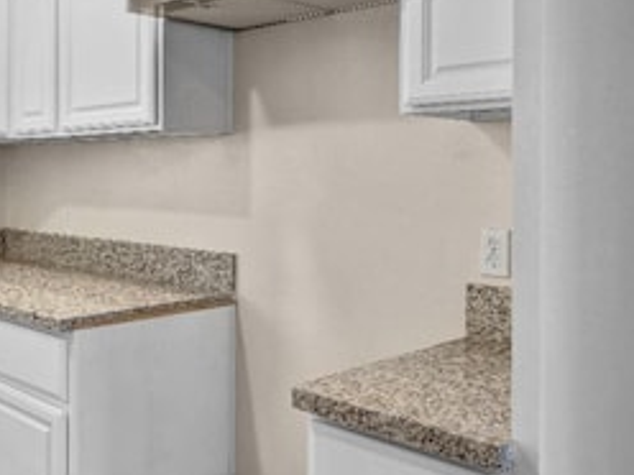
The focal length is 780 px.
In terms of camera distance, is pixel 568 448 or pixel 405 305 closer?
pixel 568 448

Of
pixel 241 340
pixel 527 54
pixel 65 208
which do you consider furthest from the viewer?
pixel 65 208

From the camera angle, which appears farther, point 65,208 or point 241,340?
point 65,208

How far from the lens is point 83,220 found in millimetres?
2999

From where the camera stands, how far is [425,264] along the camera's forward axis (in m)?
2.12

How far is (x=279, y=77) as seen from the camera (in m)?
2.38

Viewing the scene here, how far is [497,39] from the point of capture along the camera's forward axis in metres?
1.59

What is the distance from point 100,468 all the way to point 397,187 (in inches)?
44.2

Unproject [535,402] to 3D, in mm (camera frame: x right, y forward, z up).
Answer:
(321, 1330, -250)

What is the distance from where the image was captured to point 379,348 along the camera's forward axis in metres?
2.22

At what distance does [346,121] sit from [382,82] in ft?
0.49

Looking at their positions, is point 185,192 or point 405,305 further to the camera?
point 185,192

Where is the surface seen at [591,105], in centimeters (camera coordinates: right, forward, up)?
(44, 142, 22)

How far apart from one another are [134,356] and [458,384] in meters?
1.00

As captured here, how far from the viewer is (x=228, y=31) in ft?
8.12

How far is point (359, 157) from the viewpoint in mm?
2221

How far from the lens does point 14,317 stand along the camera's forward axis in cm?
224

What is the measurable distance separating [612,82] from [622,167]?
153 mm

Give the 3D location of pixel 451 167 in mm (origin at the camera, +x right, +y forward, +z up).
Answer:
(316, 2052, 180)

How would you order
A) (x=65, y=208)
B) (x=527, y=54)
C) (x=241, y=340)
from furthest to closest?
(x=65, y=208) → (x=241, y=340) → (x=527, y=54)

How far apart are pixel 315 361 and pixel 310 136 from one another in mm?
655

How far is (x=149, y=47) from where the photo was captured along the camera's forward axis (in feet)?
7.43

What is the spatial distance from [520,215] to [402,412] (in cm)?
39
